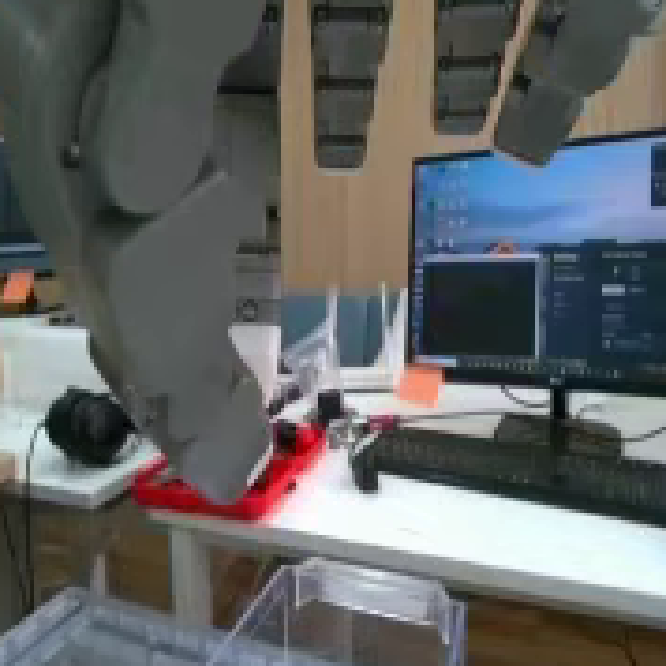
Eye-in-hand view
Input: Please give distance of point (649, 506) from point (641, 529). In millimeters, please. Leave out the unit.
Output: 31
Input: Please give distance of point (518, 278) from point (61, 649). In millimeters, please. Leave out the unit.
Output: 802
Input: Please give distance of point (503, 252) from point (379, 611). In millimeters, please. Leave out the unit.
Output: 736
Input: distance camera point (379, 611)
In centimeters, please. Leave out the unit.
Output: 28.7
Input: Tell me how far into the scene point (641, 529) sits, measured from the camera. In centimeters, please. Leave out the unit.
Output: 63.0
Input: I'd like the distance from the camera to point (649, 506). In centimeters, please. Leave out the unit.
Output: 64.7
